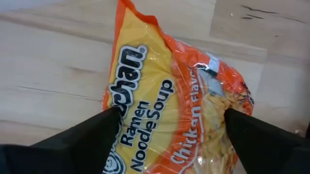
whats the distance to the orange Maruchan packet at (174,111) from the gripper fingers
I estimate 1.2 cm.
